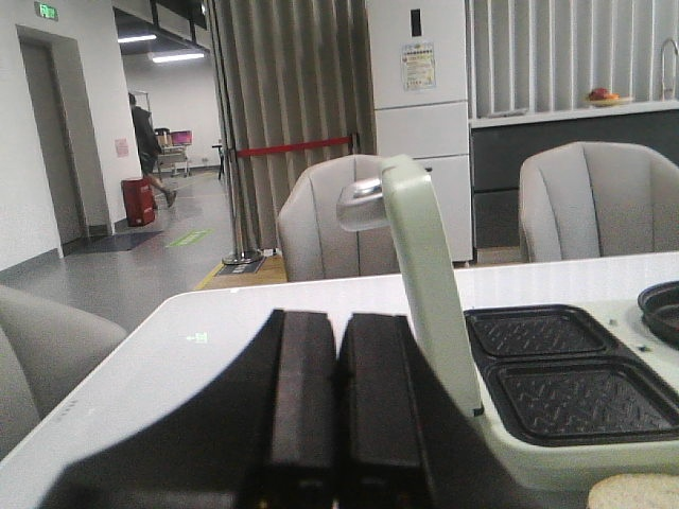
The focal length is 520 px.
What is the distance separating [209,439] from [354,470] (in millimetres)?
20

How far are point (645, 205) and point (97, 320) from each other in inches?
51.25

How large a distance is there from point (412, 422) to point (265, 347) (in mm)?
33

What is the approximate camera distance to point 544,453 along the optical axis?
35.0 cm

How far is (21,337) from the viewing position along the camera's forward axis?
69.9cm

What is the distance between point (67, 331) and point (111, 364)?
0.099 metres

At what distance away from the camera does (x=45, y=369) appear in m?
0.711

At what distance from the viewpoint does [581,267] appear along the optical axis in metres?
0.893

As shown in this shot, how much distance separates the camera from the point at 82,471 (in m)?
0.064

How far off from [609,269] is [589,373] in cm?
47.9

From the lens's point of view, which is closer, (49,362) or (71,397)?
(71,397)

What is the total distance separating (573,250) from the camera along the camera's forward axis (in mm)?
1377

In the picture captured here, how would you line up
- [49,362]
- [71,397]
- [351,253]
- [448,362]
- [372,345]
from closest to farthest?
[372,345]
[448,362]
[71,397]
[49,362]
[351,253]

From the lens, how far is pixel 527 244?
1.291 meters

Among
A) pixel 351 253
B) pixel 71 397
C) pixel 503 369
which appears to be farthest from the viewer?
pixel 351 253

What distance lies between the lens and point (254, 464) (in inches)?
2.69

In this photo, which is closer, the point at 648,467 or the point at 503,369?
the point at 648,467

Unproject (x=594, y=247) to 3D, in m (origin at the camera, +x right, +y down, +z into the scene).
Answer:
(0.676, 0.044, 1.394)

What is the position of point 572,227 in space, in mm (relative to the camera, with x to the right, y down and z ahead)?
(611, -9, 1380)

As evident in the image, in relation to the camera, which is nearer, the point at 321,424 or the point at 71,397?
the point at 321,424

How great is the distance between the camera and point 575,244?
4.522ft

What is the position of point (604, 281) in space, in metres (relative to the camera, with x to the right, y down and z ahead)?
(0.412, 0.079, 0.819)

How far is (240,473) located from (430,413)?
32mm
